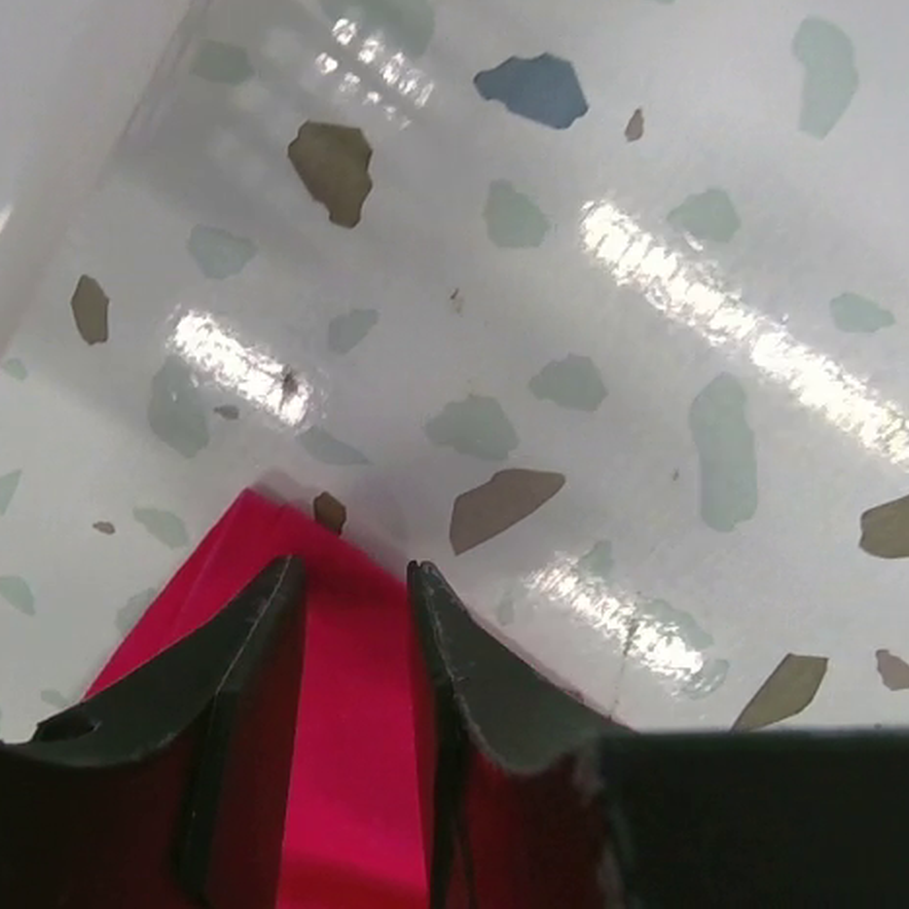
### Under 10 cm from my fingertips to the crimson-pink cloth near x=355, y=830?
Yes.

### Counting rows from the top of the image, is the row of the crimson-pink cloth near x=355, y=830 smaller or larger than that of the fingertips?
Larger.

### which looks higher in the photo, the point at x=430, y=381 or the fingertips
The point at x=430, y=381.

